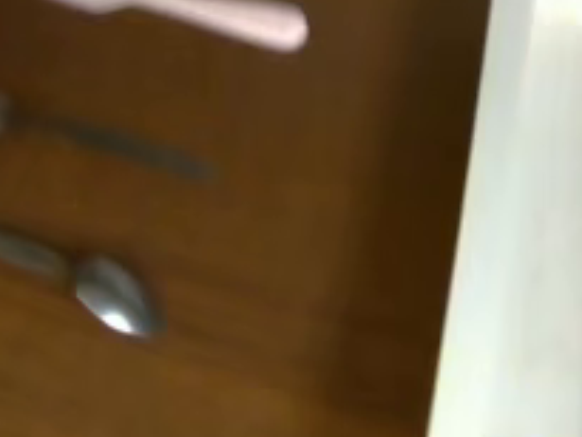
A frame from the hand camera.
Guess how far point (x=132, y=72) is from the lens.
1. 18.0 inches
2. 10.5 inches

1. 18.0 inches

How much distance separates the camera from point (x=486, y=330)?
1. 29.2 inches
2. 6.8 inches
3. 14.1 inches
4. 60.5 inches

3. 14.1 inches

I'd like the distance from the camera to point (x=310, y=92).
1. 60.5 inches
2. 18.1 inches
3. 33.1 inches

2. 18.1 inches

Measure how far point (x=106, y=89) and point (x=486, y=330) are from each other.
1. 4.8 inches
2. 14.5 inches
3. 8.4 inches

3. 8.4 inches

